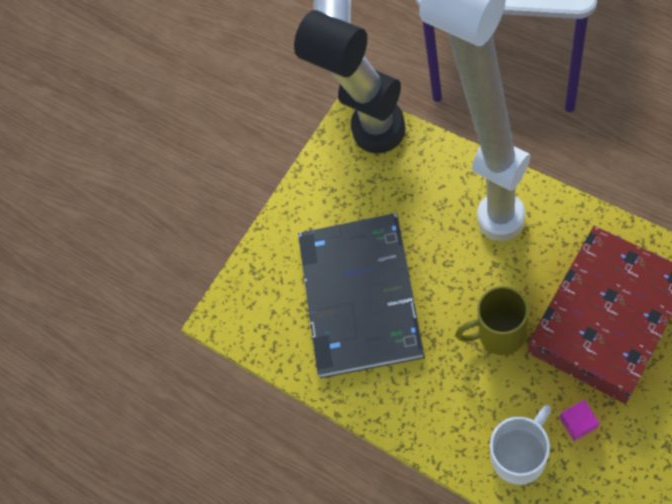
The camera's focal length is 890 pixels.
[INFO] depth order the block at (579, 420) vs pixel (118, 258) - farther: pixel (118, 258)
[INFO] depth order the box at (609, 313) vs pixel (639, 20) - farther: pixel (639, 20)
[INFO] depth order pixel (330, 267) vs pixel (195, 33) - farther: pixel (195, 33)
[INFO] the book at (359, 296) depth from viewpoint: 1.40 m
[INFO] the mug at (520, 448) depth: 1.28 m
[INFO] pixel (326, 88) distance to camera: 2.66 m
